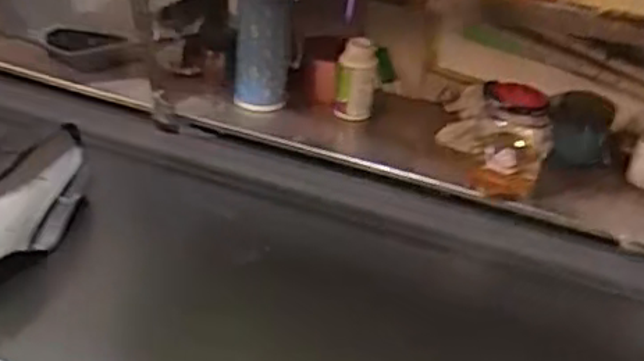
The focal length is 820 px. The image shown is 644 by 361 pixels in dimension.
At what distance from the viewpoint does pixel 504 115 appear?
3.144 ft

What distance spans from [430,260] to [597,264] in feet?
0.631

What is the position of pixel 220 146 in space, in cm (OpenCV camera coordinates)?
(-13.1, -4.3, 105.9)

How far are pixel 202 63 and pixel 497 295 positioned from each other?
0.552m

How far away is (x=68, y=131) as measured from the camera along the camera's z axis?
985 mm

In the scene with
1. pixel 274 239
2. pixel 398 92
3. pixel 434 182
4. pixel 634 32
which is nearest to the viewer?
pixel 634 32

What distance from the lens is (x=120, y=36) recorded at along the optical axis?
3.815 ft

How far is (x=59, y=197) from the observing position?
90.9cm

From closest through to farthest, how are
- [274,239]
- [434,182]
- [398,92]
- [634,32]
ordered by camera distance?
[634,32]
[274,239]
[434,182]
[398,92]

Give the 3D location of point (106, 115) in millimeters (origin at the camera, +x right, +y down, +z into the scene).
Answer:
(-292, -87, 1111)

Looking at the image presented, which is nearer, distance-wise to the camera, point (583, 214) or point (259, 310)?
point (259, 310)

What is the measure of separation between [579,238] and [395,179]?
23.0 centimetres

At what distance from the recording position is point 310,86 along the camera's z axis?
3.733ft

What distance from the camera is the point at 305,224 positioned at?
0.939 m

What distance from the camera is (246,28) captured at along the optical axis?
3.456ft

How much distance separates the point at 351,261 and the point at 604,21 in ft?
1.170

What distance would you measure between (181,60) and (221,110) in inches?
4.07

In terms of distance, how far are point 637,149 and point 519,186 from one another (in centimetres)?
19.6

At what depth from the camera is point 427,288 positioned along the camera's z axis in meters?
0.867

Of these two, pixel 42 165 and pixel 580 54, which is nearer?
pixel 42 165

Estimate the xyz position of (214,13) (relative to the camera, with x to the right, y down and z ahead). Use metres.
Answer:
(-0.150, -0.234, 1.153)

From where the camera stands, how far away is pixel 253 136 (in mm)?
1076

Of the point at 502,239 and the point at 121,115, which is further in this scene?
the point at 121,115
